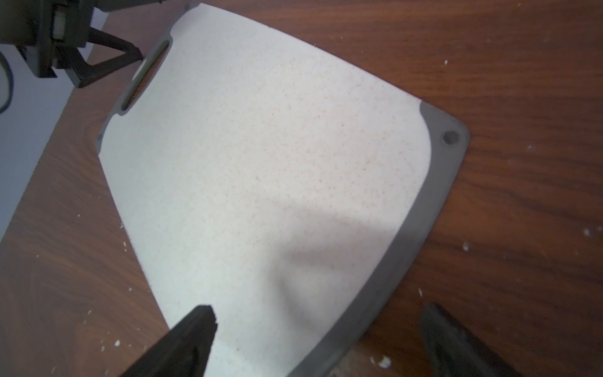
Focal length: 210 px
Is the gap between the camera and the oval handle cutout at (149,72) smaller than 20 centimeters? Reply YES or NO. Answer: NO
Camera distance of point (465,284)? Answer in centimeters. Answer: 9.4 centimeters
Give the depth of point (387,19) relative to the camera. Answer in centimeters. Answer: 14.8 centimeters
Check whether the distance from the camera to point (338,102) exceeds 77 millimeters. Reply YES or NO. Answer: YES
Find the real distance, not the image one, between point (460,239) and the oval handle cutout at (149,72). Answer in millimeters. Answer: 366 millimeters
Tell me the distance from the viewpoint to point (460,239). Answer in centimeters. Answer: 9.9 centimeters
